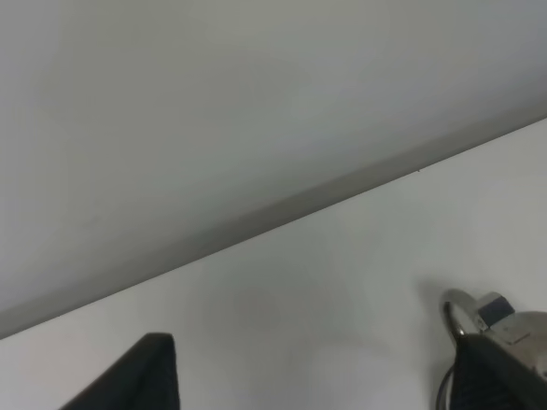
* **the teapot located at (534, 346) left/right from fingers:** Right 116 millimeters
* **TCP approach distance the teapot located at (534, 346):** 142 millimeters
